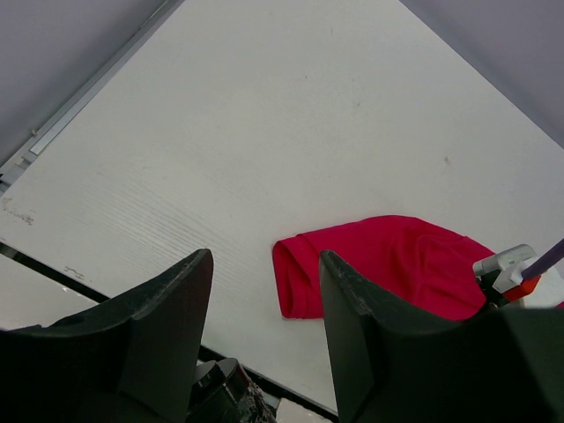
From the viewpoint of this photo, the crimson shirt at (388, 265) is 47.4 cm away.
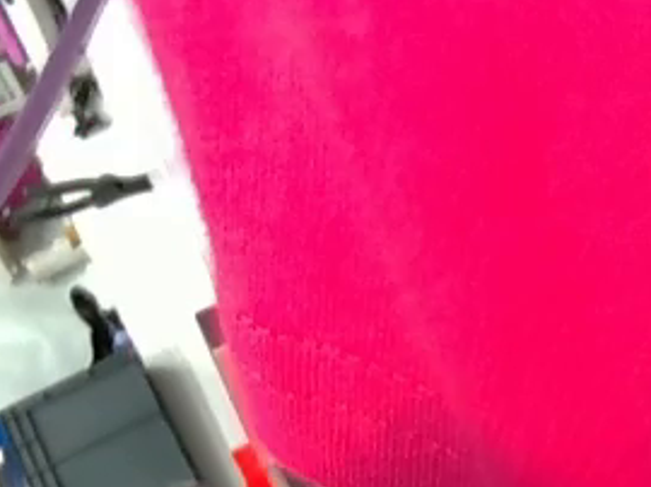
From the viewpoint of this photo, the surface at (550, 73) is 5.6 cm away.
